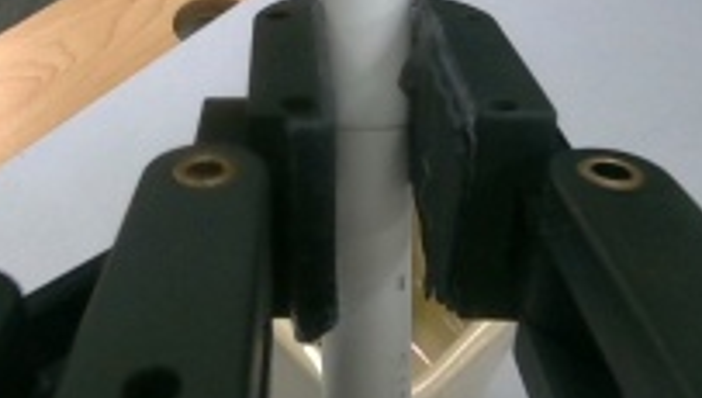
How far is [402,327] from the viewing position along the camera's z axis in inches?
4.77

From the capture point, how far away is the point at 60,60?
1.383ft

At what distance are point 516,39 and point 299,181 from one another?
1.231ft

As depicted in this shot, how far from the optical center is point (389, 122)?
103 millimetres

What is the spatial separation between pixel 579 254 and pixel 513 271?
1.7 cm

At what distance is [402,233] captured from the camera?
0.112 metres

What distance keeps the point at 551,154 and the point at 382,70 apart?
2.7 centimetres

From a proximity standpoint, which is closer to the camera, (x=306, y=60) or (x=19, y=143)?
(x=306, y=60)

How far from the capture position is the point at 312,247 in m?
0.086

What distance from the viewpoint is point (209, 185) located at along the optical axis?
76mm

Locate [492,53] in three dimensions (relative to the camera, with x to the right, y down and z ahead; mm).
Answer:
(17, -18, 92)

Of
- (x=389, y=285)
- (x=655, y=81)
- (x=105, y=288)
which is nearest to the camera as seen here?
(x=105, y=288)

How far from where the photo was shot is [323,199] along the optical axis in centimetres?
8.5

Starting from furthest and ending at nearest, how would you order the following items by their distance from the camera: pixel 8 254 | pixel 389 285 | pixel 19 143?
1. pixel 19 143
2. pixel 8 254
3. pixel 389 285

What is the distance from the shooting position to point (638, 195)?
0.251 feet

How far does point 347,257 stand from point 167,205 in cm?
4.3

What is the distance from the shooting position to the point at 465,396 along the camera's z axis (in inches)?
9.69

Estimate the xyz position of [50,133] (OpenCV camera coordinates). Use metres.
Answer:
(-0.150, -0.033, 0.365)

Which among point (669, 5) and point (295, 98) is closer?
point (295, 98)

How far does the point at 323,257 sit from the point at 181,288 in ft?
0.085

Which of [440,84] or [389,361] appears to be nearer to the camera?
[440,84]

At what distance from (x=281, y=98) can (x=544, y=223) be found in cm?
3.2

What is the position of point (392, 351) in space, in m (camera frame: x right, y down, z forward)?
(0.006, 0.024, 0.122)
